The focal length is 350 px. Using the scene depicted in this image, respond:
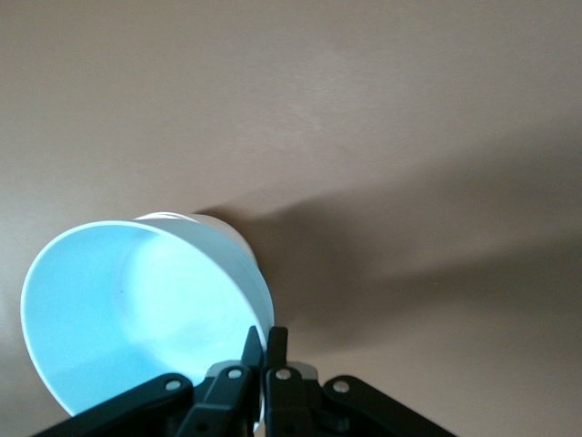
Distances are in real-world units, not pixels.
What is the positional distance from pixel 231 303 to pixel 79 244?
80 mm

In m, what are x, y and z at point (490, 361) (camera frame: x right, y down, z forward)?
(0.135, 0.097, 0.239)

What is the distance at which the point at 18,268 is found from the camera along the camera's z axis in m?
0.389

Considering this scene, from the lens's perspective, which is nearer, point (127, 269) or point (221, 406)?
point (221, 406)

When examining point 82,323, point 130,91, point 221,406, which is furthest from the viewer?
point 130,91

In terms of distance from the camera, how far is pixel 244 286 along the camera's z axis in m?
0.142

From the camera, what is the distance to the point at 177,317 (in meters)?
0.199

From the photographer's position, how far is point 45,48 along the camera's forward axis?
31.2cm

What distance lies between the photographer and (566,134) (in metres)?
0.199

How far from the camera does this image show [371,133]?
0.235 metres

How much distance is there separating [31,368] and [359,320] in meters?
0.403

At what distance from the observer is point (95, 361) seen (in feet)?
0.592

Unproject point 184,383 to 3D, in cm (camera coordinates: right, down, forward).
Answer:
(-3.5, 5.2, 11.1)

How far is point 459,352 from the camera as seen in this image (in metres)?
0.245

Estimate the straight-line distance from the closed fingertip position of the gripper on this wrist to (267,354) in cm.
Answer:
3.3

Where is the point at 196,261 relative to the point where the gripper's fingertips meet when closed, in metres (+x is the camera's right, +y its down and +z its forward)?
(-0.041, -0.037, 0.026)

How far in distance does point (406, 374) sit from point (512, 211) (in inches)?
5.48

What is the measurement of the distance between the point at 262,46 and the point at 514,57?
6.25 inches

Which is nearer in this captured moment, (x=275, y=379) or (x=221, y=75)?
(x=275, y=379)

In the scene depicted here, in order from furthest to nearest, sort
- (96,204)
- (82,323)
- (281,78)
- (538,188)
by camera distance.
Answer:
1. (96,204)
2. (281,78)
3. (538,188)
4. (82,323)

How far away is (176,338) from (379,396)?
13.4 cm

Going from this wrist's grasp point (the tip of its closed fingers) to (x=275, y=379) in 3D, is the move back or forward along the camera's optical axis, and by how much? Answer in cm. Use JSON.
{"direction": "back", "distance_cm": 4.9}

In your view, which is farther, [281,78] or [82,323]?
[281,78]

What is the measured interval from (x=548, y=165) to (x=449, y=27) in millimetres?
100

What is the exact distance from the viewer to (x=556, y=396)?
23.0 cm

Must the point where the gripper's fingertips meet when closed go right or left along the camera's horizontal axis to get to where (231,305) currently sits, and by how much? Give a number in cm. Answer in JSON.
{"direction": "left", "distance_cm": 2.3}

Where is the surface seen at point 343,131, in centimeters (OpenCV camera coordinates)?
(3.4, -6.0, 24.1)
